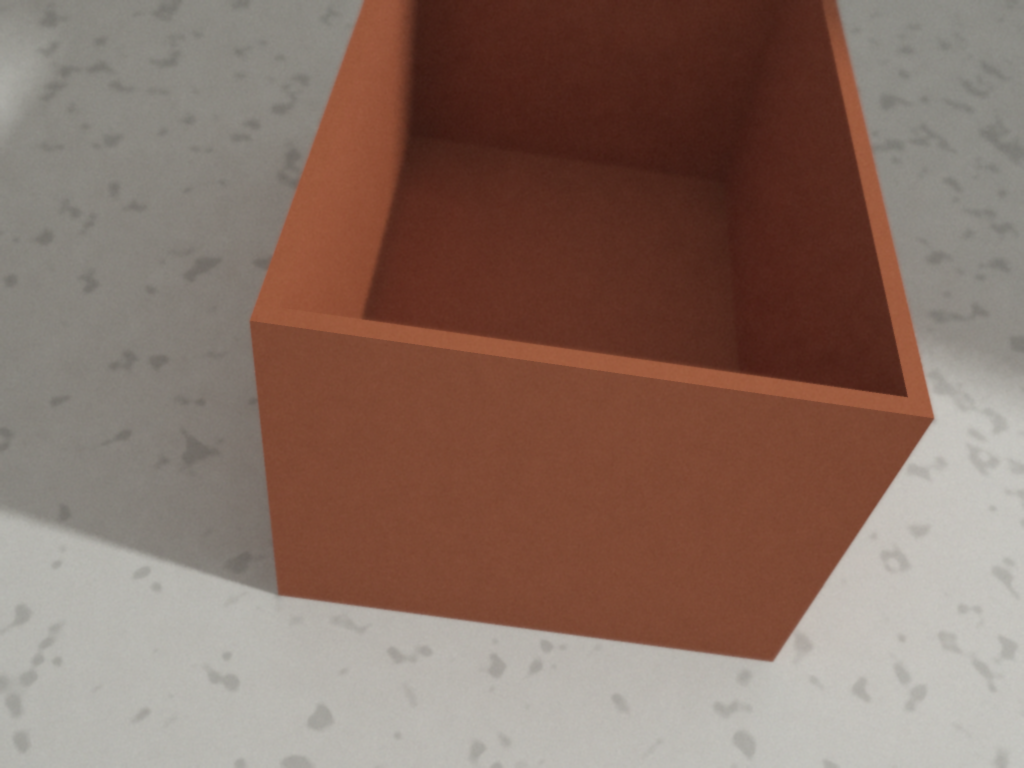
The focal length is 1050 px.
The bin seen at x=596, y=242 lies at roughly 295 mm from the camera.
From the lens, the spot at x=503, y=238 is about 292 mm away.
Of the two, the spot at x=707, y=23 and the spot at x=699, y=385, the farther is the spot at x=707, y=23.
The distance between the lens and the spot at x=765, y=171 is 270 mm.
